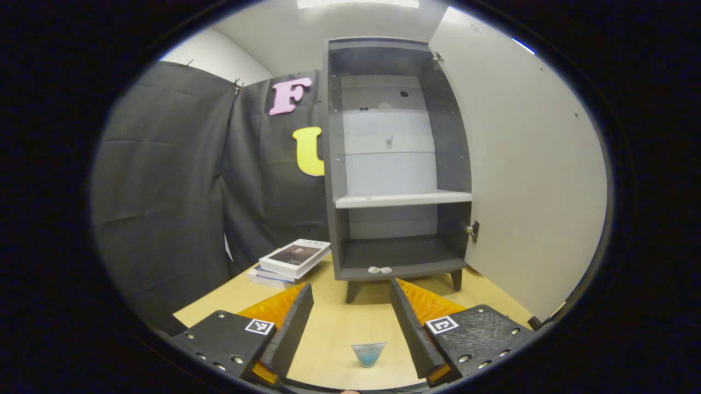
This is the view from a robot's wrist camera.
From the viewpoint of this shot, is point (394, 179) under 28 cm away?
No
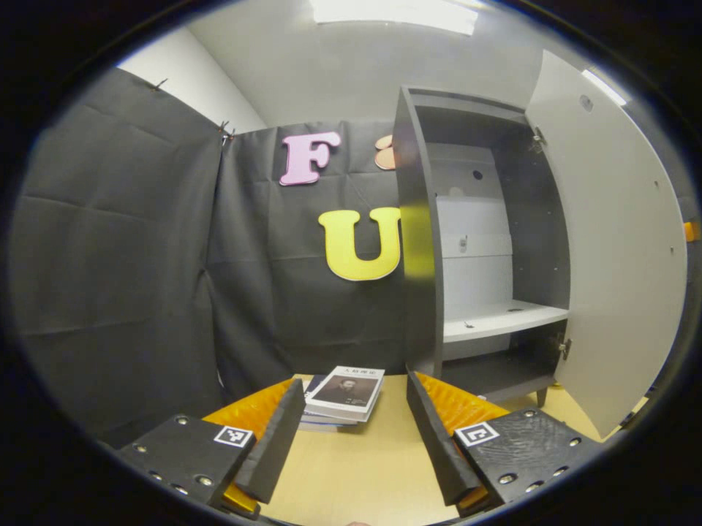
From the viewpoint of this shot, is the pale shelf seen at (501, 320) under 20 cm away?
No
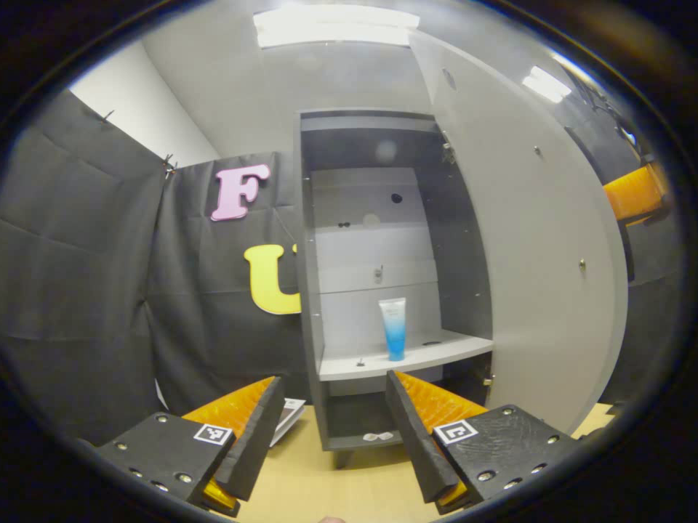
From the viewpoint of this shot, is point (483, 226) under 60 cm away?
Yes
